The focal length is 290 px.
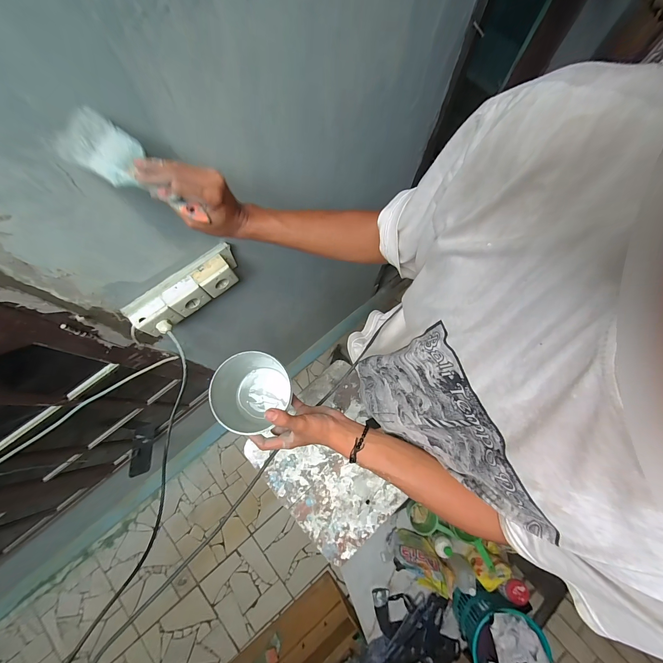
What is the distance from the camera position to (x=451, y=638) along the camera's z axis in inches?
56.16

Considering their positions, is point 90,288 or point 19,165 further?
point 90,288

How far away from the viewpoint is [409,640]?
1392mm

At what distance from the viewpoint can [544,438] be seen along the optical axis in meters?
0.20

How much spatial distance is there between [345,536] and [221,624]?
2.19m

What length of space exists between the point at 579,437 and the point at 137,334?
874 mm

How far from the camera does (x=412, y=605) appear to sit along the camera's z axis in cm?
144.3

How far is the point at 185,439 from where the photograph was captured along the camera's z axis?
200.8cm

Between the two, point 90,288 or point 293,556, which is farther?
point 293,556

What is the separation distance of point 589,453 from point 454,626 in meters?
1.95

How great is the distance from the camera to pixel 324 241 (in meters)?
0.47

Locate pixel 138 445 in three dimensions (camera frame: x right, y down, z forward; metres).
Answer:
(-0.922, 0.544, 1.384)

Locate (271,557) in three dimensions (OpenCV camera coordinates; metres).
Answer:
(-0.434, 1.650, 2.113)

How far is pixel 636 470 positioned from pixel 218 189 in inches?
19.04

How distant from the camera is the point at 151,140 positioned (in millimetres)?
472

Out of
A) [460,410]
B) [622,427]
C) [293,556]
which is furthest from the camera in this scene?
[293,556]

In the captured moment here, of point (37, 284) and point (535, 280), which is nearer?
point (535, 280)

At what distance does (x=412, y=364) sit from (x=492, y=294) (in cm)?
12.4

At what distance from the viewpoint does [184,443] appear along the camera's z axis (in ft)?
6.65

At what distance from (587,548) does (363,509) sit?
569mm

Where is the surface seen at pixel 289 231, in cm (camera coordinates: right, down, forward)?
(-6.8, -16.1, 46.5)

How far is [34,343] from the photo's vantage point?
2.005ft

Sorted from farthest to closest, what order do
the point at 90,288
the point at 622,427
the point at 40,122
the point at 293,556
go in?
the point at 293,556
the point at 90,288
the point at 40,122
the point at 622,427
